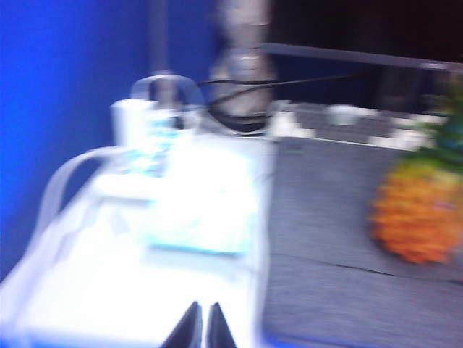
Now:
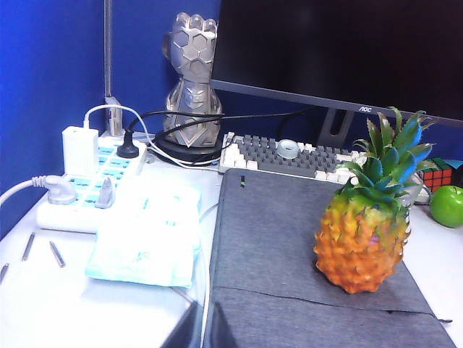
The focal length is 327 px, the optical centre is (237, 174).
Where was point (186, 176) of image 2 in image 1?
[238, 146]
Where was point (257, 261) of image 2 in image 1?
[312, 229]
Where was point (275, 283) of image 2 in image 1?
[332, 252]
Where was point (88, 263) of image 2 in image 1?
[149, 229]
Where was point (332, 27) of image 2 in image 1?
out of view
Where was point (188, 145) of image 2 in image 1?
[240, 114]
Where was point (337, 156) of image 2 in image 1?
[399, 119]
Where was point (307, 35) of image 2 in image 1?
out of view
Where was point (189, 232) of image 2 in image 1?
[242, 200]
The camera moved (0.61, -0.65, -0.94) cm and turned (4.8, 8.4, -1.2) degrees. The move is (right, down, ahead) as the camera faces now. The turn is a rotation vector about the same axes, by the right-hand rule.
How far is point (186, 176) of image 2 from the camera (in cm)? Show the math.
Match in image 1: (238, 146)
Lens distortion: small
Without the rotation = (238, 146) rotated by (-4.8, -8.4, 1.2) degrees = (190, 173)
Disparity in x = 190 - 186 = 4 px, too small to triangulate
Depth by eye: about 64.4 cm
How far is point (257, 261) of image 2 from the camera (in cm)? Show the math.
Match in image 1: (312, 229)
Lens distortion: small
Without the rotation = (312, 229) rotated by (-4.8, -8.4, 1.2) degrees = (262, 257)
Disparity in x = 262 - 257 = 5 px, too small to triangulate
Depth by eye: about 42.0 cm
